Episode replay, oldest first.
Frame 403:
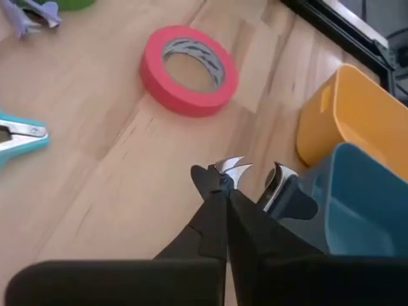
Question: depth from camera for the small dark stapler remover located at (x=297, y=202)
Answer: Roughly 139 millimeters.

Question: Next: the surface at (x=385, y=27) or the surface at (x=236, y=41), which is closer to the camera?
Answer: The surface at (x=236, y=41) is the nearer one.

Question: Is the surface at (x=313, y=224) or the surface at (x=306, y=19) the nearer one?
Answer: That would be the surface at (x=313, y=224).

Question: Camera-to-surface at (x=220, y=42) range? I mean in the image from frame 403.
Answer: Around 406 millimeters.

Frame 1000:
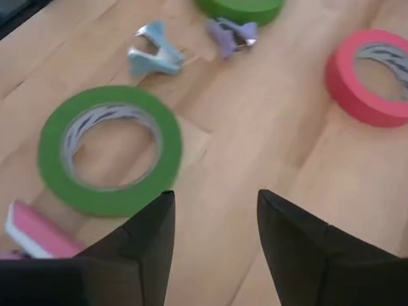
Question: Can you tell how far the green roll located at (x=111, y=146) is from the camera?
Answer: It's roughly 255 millimeters from the lens.

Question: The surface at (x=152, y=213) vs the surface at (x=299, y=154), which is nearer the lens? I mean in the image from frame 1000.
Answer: The surface at (x=152, y=213) is nearer the lens.

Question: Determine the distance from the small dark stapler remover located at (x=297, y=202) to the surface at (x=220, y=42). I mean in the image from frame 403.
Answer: I get 327 millimeters.

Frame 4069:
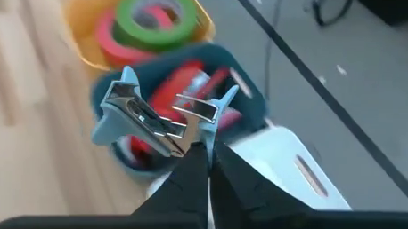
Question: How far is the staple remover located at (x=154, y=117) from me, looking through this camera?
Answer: About 129 millimeters from the camera.

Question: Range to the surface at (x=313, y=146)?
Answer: The camera is 1474 millimeters from the surface at (x=313, y=146).

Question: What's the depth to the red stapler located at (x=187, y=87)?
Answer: The red stapler located at (x=187, y=87) sits about 382 millimeters away.

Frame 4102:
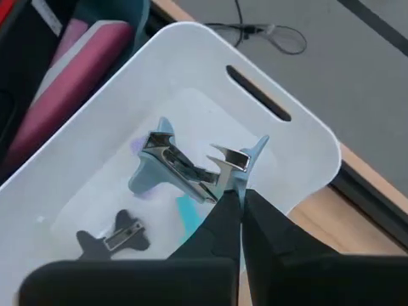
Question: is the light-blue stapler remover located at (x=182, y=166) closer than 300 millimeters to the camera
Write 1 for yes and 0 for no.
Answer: 1

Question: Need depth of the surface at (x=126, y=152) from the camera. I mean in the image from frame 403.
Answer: Estimated at 268 millimeters.

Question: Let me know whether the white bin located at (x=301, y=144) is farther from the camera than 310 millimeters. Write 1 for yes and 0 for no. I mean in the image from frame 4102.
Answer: 0

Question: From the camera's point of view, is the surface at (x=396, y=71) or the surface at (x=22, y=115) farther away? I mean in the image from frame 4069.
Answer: The surface at (x=396, y=71), I'd say.

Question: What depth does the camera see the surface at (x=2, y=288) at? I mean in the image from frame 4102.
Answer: 153 millimeters or so.

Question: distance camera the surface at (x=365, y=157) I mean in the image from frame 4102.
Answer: About 1125 millimeters.

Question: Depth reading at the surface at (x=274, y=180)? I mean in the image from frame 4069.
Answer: 405 millimeters, roughly.

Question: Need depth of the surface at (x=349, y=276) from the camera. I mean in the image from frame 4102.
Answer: Somewhere near 35 millimeters.

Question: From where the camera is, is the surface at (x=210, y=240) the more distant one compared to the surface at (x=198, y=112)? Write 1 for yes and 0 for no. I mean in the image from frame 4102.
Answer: 0

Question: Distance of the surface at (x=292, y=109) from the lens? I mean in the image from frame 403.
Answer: 413 millimeters from the camera.

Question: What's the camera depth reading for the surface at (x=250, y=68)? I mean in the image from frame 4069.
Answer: 1664 millimeters from the camera.

